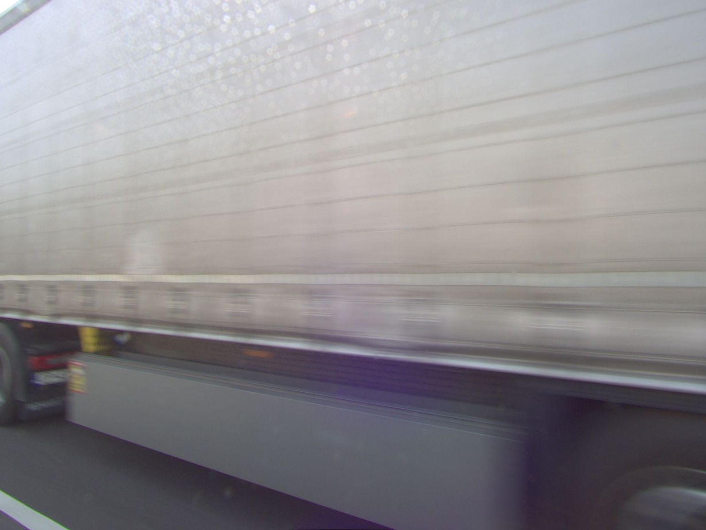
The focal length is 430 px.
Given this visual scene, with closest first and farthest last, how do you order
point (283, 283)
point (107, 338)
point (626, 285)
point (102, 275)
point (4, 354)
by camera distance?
point (626, 285)
point (283, 283)
point (102, 275)
point (107, 338)
point (4, 354)

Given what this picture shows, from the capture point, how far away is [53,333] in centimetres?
436

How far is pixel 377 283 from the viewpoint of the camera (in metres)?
2.04

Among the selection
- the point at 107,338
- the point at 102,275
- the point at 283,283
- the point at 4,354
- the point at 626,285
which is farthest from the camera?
the point at 4,354

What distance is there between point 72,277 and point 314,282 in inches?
97.0

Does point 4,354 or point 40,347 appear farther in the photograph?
point 4,354

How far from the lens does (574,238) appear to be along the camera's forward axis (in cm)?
167

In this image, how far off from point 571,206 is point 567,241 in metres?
0.13

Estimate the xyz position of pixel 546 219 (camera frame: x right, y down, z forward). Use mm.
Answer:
(755, -168, 1721)

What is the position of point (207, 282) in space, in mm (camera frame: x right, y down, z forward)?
(-875, 104, 2570)

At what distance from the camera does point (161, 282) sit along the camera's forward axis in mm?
2879

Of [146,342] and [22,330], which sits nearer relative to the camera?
[146,342]

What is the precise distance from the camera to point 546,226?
5.64 ft

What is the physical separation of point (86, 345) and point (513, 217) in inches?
173

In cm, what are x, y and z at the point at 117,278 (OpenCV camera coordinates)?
(-175, 10, 317)

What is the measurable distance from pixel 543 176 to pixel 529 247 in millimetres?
279

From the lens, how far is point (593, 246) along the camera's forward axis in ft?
5.40

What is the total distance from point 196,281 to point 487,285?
1728 mm

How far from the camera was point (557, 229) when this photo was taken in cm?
171

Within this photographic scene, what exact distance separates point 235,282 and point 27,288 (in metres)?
2.65

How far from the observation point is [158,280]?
289 cm

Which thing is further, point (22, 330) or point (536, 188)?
point (22, 330)

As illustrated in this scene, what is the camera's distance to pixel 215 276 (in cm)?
256
